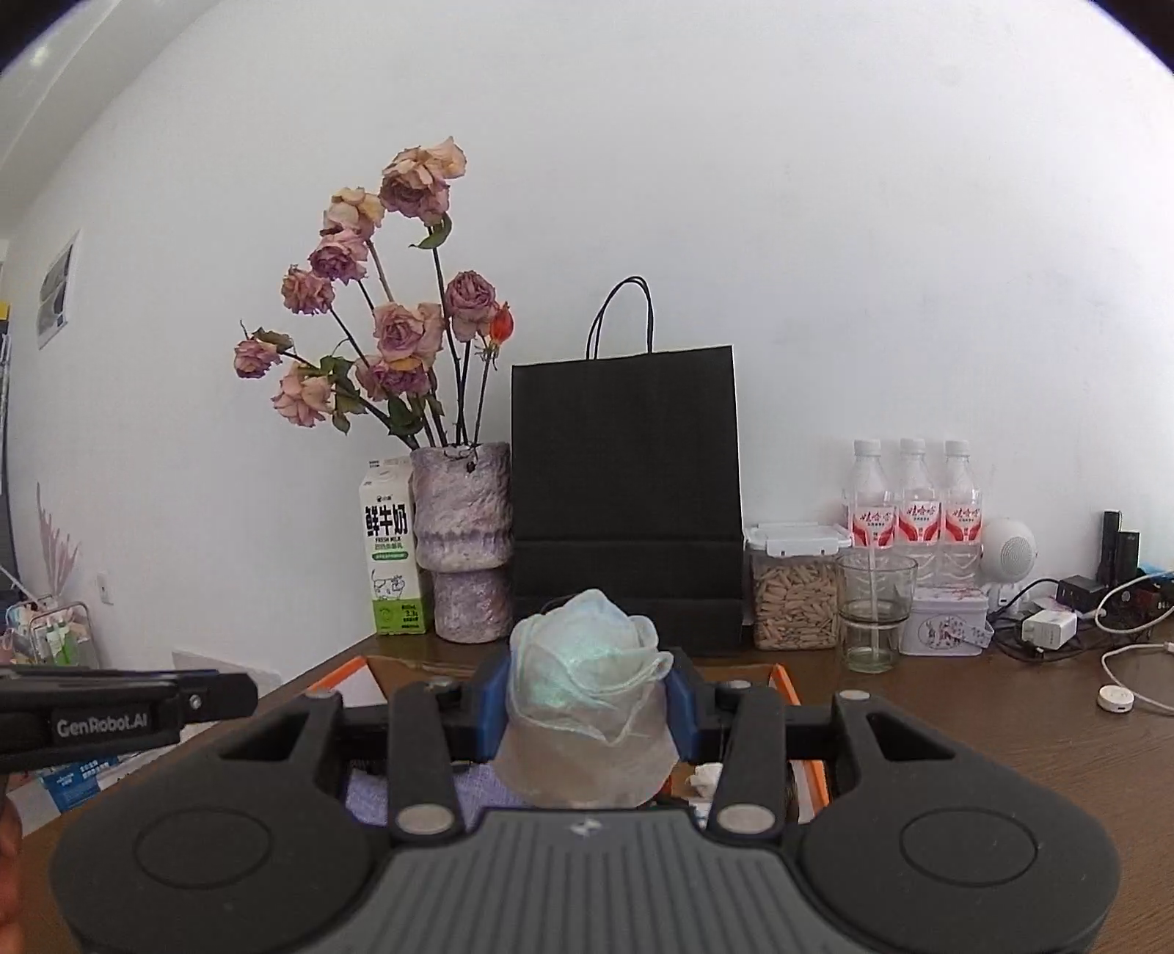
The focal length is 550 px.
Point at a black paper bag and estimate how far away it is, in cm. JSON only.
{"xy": [624, 507], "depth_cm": 58.3}
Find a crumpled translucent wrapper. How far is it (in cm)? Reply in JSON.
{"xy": [588, 654], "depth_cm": 12.5}
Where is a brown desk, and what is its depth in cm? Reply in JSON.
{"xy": [1028, 742], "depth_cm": 29.9}
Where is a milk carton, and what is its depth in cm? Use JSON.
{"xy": [389, 558], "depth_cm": 68.4}
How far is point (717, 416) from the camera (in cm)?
53.5
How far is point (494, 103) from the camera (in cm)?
63.7
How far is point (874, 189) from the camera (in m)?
0.542
